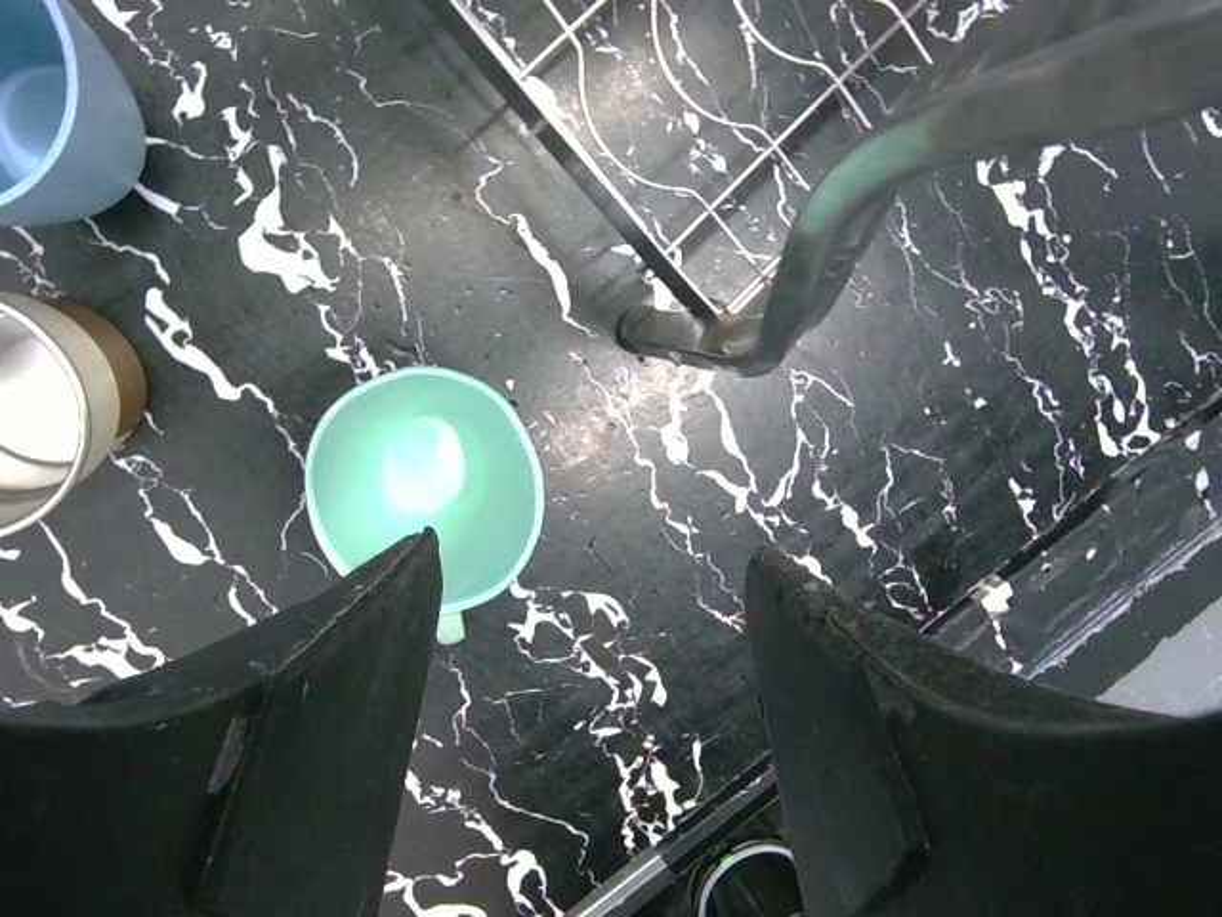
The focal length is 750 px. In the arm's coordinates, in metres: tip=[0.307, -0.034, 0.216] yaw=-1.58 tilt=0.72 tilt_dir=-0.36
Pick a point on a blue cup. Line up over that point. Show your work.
Blue cup: pixel (69, 115)
Going straight down, the gripper lands at: (478, 431)
Error right in the image ≈ -0.111 m
Error up in the image ≈ 0.097 m
Image right, in the arm's axes = (cos(yaw), sin(yaw)) = (cos(-1.58), sin(-1.58)) = (-0.009, -1.000)
Image up, in the arm's axes = (-sin(yaw), cos(yaw)) = (1.000, -0.009)
Move = error right × image right + error up × image up = -0.111 × (-0.009, -1.000) + 0.097 × (1.000, -0.009) = (0.098, 0.110) m
Target = tip + move = (0.307, -0.034) + (0.098, 0.110) = (0.405, 0.076) m
Length of the move = √(0.098² + 0.110²) = 0.147 m
Already lined up (within 0.02 m)? 0.147 ≥ 0.02, so no
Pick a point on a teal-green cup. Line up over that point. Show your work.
Teal-green cup: pixel (422, 447)
Going straight down, the gripper lands at: (478, 431)
Error right in the image ≈ -0.021 m
Error up in the image ≈ -0.010 m
Image right, in the arm's axes = (cos(yaw), sin(yaw)) = (cos(-1.58), sin(-1.58)) = (-0.009, -1.000)
Image up, in the arm's axes = (-sin(yaw), cos(yaw)) = (1.000, -0.009)
Move = error right × image right + error up × image up = -0.021 × (-0.009, -1.000) + (-0.010) × (1.000, -0.009) = (-0.010, 0.021) m
Target = tip + move = (0.307, -0.034) + (-0.010, 0.021) = (0.297, -0.013) m
Length of the move = √((-0.010)² + 0.021²) = 0.023 m
Already lined up (within 0.02 m)? 0.023 ≥ 0.02, so no
